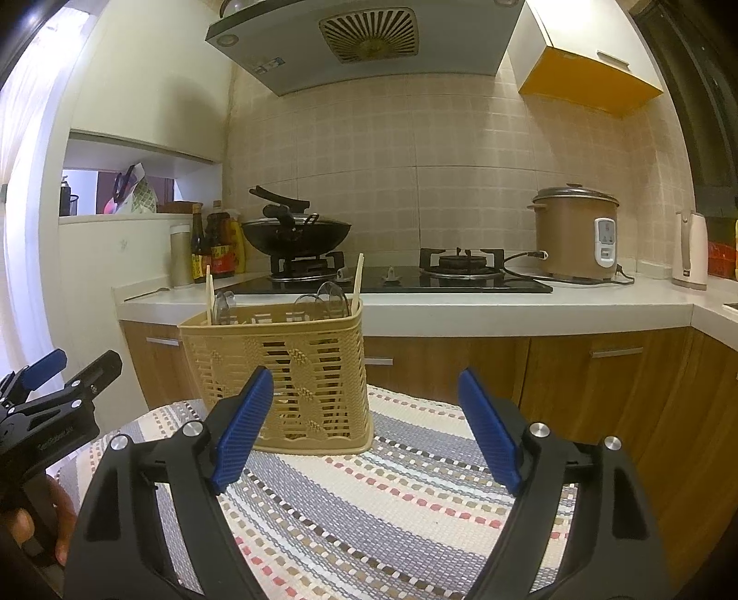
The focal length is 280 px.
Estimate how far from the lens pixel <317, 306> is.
Approx. 11.7 inches.
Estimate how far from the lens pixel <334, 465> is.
Approx. 9.6 inches.
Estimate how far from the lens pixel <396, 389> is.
Approx. 18.3 inches.
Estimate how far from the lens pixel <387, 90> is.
Approx. 34.0 inches.
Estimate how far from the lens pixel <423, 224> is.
Approx. 37.6 inches.
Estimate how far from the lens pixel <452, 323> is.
Approx. 16.0 inches.
